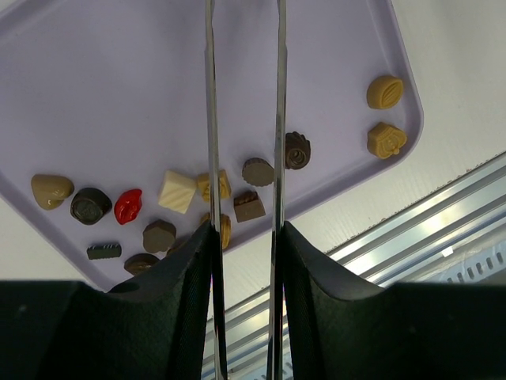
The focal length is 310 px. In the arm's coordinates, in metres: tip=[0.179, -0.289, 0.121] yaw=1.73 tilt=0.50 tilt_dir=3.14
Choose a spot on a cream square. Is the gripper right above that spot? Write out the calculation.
Cream square: pixel (178, 190)
Spot straight below the gripper: (236, 164)
Gap right in the image ~ -0.045 m
Gap up in the image ~ -0.016 m
Image right, in the arm's axes = (cos(yaw), sin(yaw)) = (cos(1.73), sin(1.73)) = (-0.159, 0.987)
Image up, in the arm's axes = (-sin(yaw), cos(yaw)) = (-0.987, -0.159)
Move = gap right * image right + gap up * image up = -0.045 * (-0.159, 0.987) + (-0.016) * (-0.987, -0.159) = (0.023, -0.042) m
New position = tip + move = (0.179, -0.289) + (0.023, -0.042) = (0.202, -0.331) m
Length of the move = sqrt(0.023**2 + (-0.042)**2) = 0.048 m
Lined up (within 0.02 m)? 0.048 >= 0.02, so no
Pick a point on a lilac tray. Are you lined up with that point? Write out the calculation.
Lilac tray: pixel (103, 85)
Spot straight below the gripper: (236, 164)
Gap right in the image ~ -0.092 m
Gap up in the image ~ 0.060 m
Image right, in the arm's axes = (cos(yaw), sin(yaw)) = (cos(1.73), sin(1.73)) = (-0.159, 0.987)
Image up, in the arm's axes = (-sin(yaw), cos(yaw)) = (-0.987, -0.159)
Move = gap right * image right + gap up * image up = -0.092 * (-0.159, 0.987) + 0.060 * (-0.987, -0.159) = (-0.045, -0.100) m
New position = tip + move = (0.179, -0.289) + (-0.045, -0.100) = (0.134, -0.389) m
Length of the move = sqrt((-0.045)**2 + (-0.100)**2) = 0.110 m
Lined up (within 0.02 m)? 0.110 >= 0.02, so no
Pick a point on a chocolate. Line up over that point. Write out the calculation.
Chocolate: pixel (297, 148)
Spot straight below the gripper: (236, 164)
Gap right in the image ~ 0.044 m
Gap up in the image ~ 0.016 m
Image right, in the arm's axes = (cos(yaw), sin(yaw)) = (cos(1.73), sin(1.73)) = (-0.159, 0.987)
Image up, in the arm's axes = (-sin(yaw), cos(yaw)) = (-0.987, -0.159)
Move = gap right * image right + gap up * image up = 0.044 * (-0.159, 0.987) + 0.016 * (-0.987, -0.159) = (-0.023, 0.041) m
New position = tip + move = (0.179, -0.289) + (-0.023, 0.041) = (0.156, -0.248) m
Length of the move = sqrt((-0.023)**2 + 0.041**2) = 0.047 m
Lined up before the move (within 0.02 m)? 0.047 >= 0.02, so no
